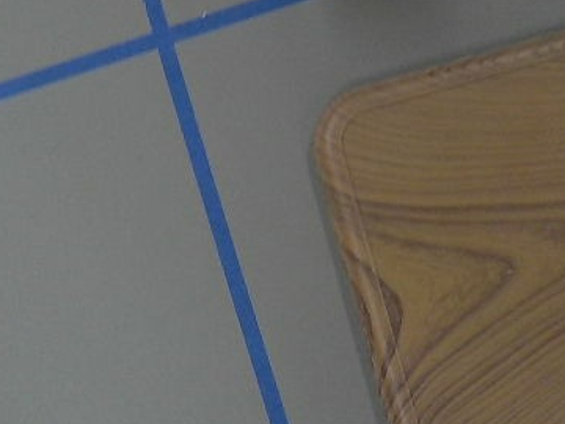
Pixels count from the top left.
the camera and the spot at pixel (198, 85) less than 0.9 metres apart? Yes
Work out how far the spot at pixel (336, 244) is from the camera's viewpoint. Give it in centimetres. About 42.7 centimetres.
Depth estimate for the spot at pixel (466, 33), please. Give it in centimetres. 42.6 centimetres from the camera.
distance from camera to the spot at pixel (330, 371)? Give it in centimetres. Looks like 43.0 centimetres.
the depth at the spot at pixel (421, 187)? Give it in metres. Close to 0.413 metres.
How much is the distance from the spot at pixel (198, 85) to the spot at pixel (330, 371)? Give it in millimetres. 182 millimetres or so.
